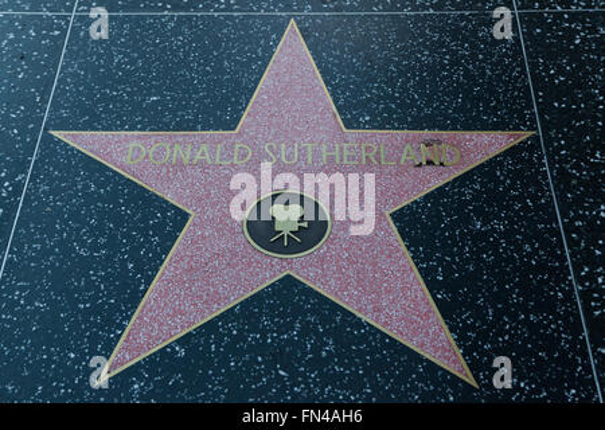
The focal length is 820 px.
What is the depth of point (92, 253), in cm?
147.2
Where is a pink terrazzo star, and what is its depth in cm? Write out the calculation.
Position in the image: (328, 268)
Opposite edges: (58, 135), (522, 139)
Apparent size = √((522 - 58)² + (139 - 135)²) = 464 px
True size ≈ 83.0 cm
Depth = focal length × true size / apparent size = 820 × 83.0 / 464 = 146.7 cm
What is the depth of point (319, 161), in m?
1.561
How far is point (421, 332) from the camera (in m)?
1.390
